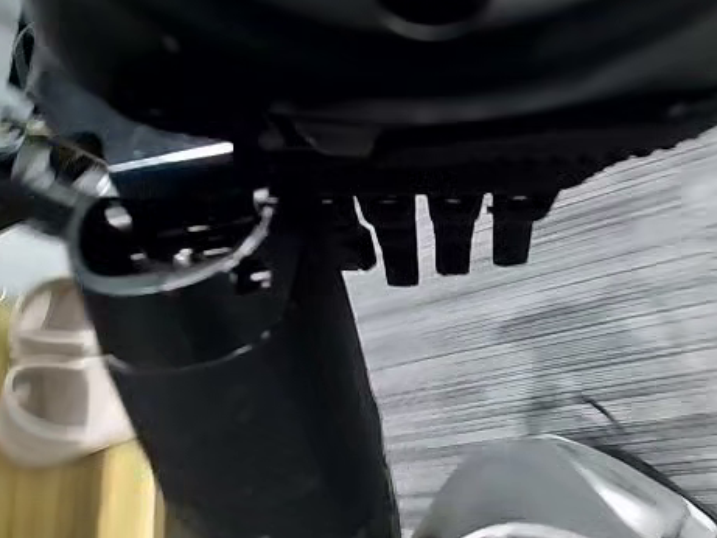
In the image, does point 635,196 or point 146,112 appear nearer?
point 146,112

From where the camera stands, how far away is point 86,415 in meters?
0.486

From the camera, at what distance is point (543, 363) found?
0.606 m

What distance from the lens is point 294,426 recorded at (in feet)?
0.202

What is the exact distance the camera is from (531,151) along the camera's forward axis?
59mm

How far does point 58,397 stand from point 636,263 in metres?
0.690

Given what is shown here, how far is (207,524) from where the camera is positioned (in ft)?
0.235

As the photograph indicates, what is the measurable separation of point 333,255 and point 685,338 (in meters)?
0.623

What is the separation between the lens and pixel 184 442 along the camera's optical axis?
63 millimetres

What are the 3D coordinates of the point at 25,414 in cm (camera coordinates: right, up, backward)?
(-32.9, -14.6, -49.2)

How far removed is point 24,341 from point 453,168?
1.903 ft

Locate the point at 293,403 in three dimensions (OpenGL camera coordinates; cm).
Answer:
(-0.8, -1.7, -6.0)

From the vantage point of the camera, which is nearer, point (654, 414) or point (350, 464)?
point (350, 464)

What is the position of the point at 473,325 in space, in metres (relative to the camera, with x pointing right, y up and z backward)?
(0.171, -0.084, -0.674)

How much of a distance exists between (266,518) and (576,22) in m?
0.075

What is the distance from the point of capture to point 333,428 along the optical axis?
0.212 feet

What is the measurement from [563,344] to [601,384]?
70mm

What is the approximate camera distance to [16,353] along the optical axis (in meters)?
0.511

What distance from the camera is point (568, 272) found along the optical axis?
633 mm

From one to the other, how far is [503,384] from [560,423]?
0.296ft
